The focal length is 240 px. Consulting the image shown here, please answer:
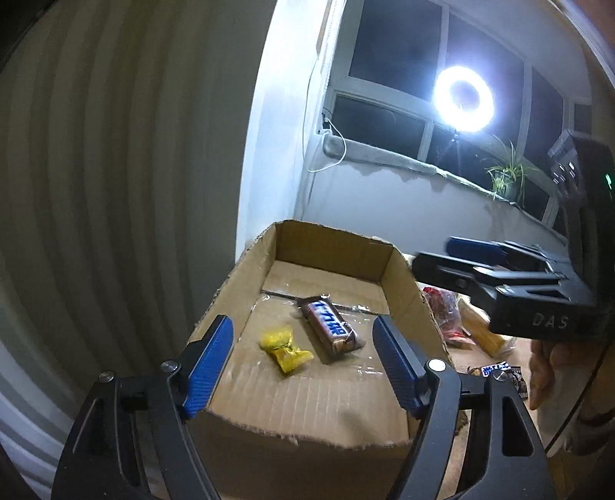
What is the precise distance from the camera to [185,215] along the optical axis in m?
0.188

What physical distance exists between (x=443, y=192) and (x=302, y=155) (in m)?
0.549

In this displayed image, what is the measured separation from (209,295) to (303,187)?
65.7 centimetres

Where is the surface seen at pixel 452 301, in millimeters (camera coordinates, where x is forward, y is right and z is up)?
(253, 188, -57)

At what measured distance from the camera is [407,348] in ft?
0.274

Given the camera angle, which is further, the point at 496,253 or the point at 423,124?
the point at 423,124

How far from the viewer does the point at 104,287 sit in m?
0.179

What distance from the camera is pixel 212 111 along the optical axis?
5.65 inches

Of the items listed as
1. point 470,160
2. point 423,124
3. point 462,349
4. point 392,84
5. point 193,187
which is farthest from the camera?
point 423,124

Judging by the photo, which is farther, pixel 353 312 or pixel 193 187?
pixel 353 312

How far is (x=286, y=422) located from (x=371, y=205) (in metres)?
0.791

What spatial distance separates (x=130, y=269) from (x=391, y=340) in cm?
26.7

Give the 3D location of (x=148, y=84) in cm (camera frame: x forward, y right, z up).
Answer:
(13.4, -13.8, 15.3)

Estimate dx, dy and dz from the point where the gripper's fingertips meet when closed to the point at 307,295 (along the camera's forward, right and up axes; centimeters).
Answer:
(15.2, 0.5, -1.2)

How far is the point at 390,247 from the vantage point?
1.021 ft

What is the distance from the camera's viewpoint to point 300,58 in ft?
0.882

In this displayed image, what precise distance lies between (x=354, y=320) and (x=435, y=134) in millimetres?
1626

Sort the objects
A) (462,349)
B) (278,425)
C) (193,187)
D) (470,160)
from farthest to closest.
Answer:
(470,160)
(462,349)
(193,187)
(278,425)

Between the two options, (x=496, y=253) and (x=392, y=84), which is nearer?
(x=496, y=253)

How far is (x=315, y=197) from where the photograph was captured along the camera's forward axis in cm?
83.5

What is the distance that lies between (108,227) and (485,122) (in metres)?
1.181

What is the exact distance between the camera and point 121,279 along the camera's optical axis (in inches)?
8.11

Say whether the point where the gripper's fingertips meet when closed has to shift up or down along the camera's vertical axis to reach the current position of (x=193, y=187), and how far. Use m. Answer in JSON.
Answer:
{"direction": "up", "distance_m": 0.092}

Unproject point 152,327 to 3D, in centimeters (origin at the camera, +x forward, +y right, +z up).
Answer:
(27.1, -20.9, -9.7)

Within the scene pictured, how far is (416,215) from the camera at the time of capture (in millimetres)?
818

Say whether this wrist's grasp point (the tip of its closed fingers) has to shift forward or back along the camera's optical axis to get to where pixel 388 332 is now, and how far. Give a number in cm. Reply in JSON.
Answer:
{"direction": "back", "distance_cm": 3.2}

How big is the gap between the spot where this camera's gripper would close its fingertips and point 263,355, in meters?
0.090
